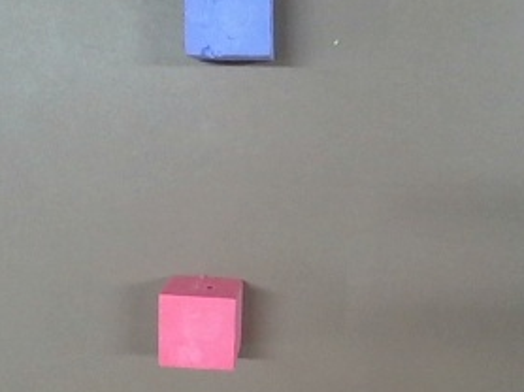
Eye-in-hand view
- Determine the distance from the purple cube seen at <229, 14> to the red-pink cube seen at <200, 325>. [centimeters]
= 23.0
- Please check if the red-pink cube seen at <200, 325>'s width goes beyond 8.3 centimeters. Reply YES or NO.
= NO
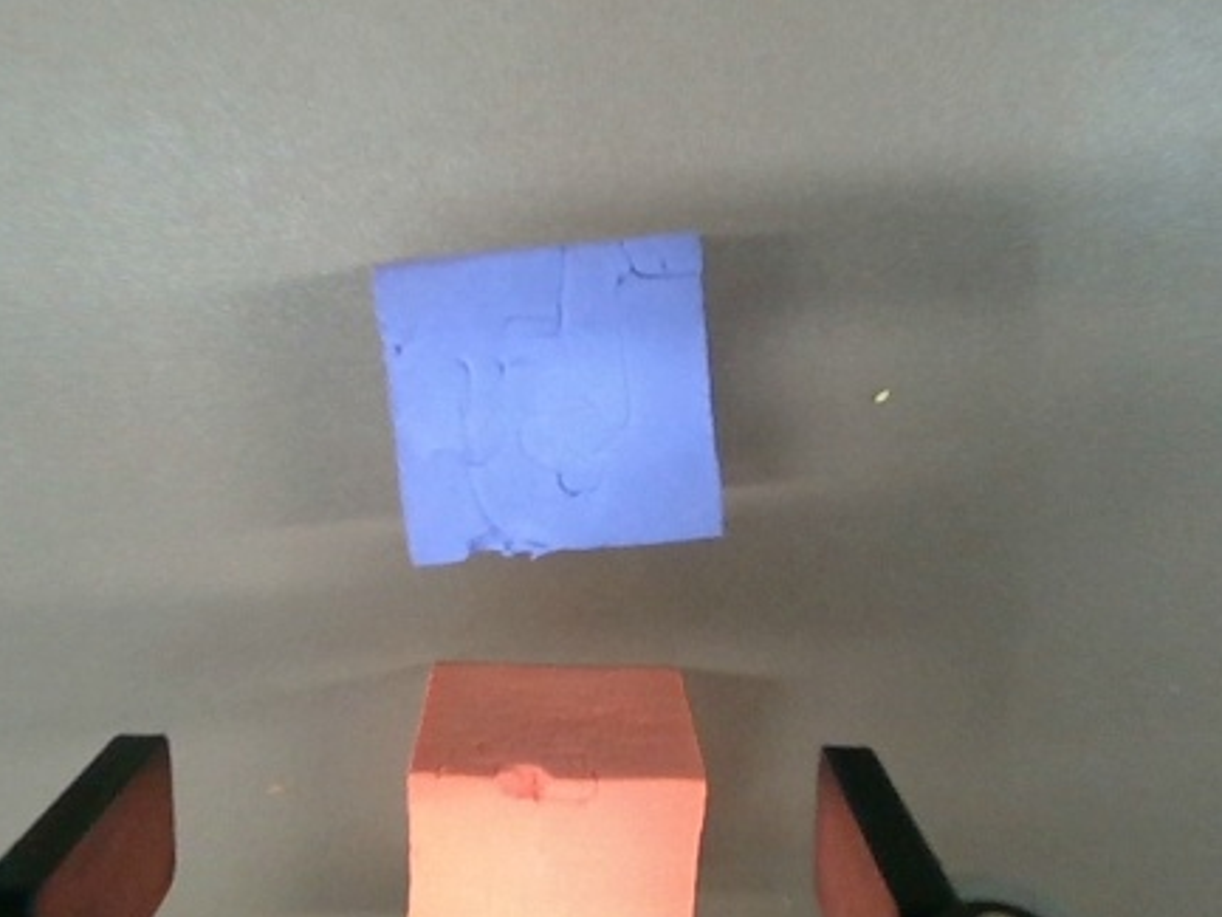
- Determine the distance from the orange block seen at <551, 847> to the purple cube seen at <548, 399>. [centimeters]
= 9.4
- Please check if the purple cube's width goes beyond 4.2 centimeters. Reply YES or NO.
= YES
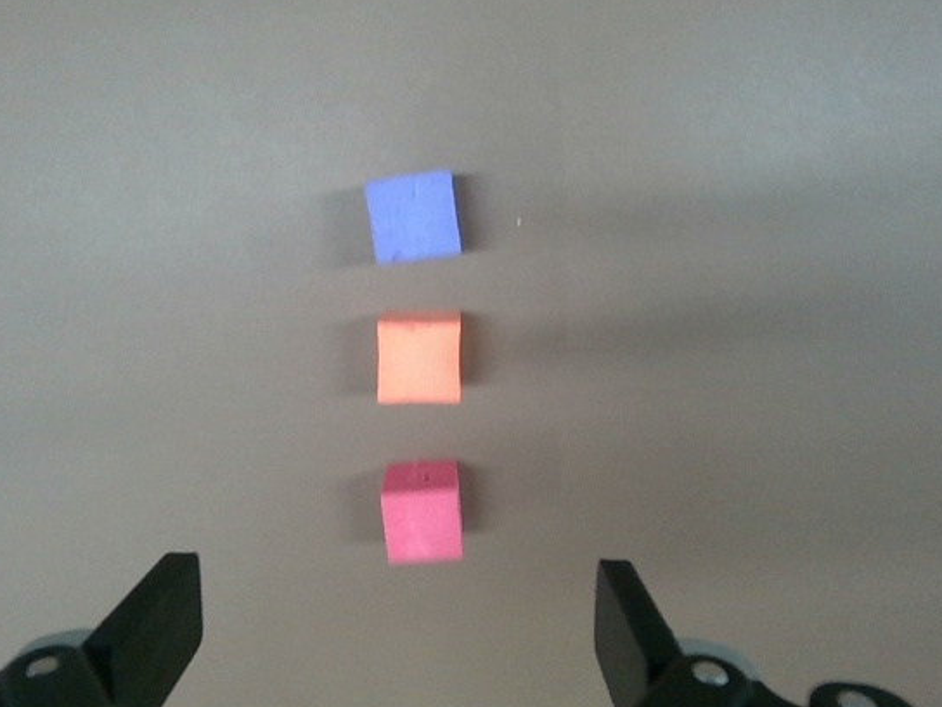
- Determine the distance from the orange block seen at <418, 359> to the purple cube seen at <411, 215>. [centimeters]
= 10.5
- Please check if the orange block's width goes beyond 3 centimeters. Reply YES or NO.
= YES
